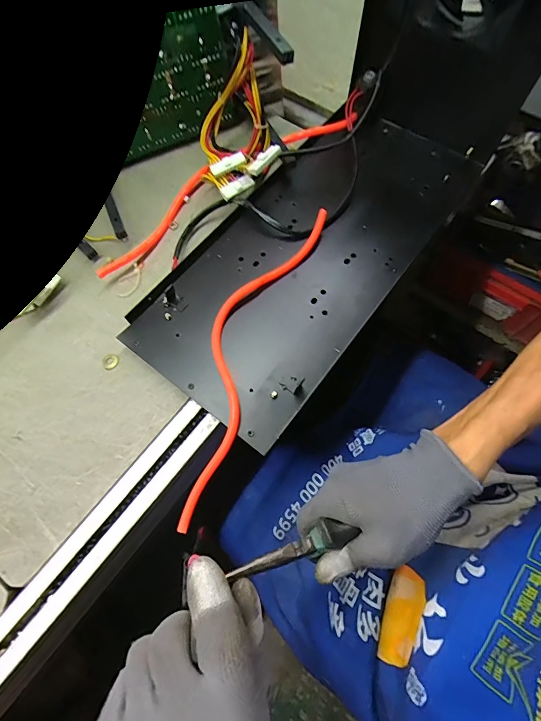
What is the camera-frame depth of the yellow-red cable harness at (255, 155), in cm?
42.4
